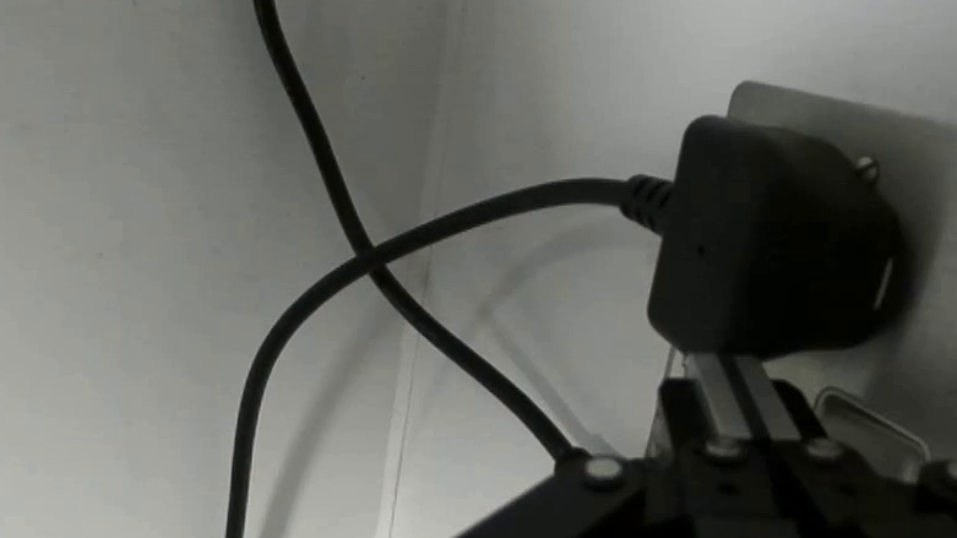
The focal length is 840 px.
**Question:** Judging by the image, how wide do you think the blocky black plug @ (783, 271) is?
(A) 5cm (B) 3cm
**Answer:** A

